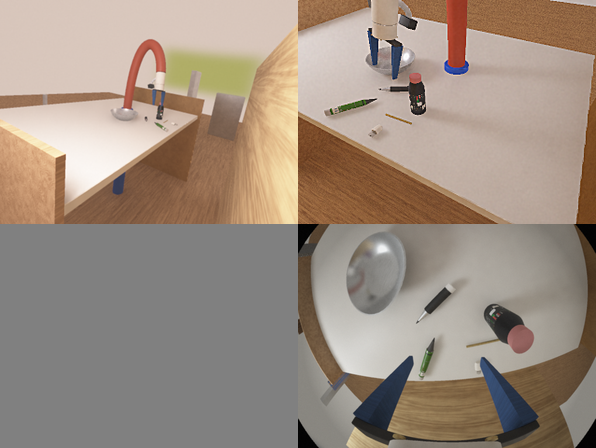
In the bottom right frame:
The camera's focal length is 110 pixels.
The estimated depth of the plug located at (477, 367) from the camera is 9 inches.
The bowl located at (376, 273) sits 7 inches from the camera.
From where the picture was taken, the bottle located at (509, 328) is about 4 inches away.
